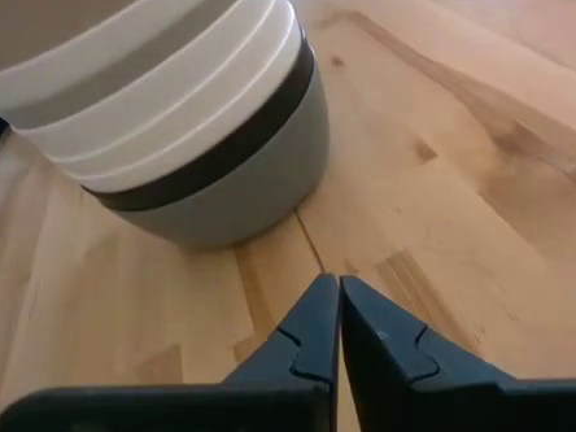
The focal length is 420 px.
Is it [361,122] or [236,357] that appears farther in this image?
[361,122]

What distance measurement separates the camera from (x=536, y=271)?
0.563 ft

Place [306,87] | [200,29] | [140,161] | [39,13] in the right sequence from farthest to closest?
[306,87]
[140,161]
[200,29]
[39,13]

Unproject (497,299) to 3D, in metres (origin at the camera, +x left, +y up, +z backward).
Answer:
(-0.088, -0.035, -0.172)

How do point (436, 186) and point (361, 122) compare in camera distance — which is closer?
point (436, 186)

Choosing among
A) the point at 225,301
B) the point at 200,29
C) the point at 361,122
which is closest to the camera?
the point at 200,29

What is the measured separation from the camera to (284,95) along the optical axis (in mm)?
200

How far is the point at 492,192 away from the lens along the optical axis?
0.20m

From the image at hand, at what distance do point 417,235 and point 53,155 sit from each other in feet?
0.58

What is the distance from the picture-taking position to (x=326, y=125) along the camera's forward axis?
253 millimetres

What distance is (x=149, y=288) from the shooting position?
0.28m

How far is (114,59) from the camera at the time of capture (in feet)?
0.52

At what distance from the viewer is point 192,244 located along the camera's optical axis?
0.26m

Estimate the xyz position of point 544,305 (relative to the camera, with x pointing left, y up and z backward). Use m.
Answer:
(-0.102, -0.035, -0.162)

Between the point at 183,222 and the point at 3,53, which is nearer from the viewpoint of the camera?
the point at 3,53

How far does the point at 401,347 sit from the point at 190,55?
0.14m

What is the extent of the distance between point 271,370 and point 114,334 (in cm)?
23.8

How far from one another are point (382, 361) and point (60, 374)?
10.33 inches

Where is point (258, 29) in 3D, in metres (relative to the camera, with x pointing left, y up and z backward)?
(0.012, 0.080, -0.183)

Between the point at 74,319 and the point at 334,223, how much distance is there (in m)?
0.19

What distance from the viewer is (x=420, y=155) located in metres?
0.24

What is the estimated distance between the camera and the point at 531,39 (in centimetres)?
26.2

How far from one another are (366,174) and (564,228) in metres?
0.11
